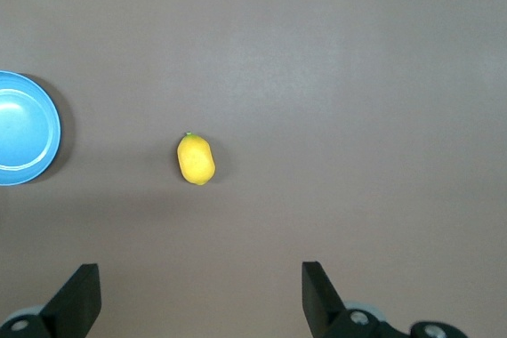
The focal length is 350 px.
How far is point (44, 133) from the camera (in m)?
0.605
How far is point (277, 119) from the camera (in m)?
0.625
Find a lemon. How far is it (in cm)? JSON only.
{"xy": [196, 159], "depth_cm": 56.5}
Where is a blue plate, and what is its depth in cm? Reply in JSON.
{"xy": [1, 129], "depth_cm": 60.2}
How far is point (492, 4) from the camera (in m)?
0.616
